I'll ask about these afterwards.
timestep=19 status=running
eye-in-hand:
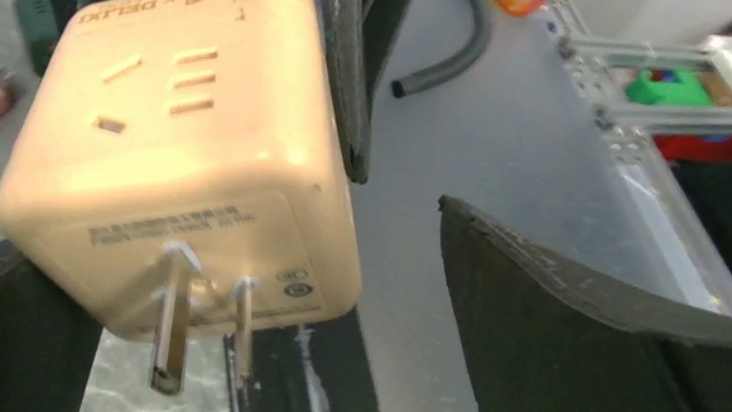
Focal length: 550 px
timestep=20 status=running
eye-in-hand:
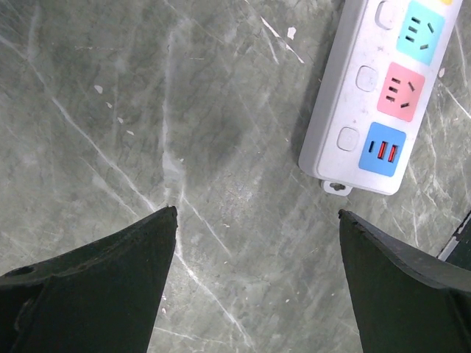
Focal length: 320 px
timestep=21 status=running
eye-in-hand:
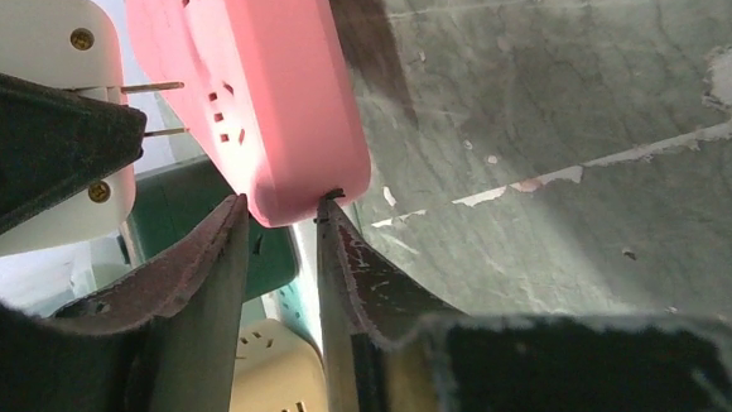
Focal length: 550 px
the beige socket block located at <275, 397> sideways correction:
Left 0.5 centimeters.
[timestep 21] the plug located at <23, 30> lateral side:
Left.
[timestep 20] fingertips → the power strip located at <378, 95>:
12.9 centimeters.
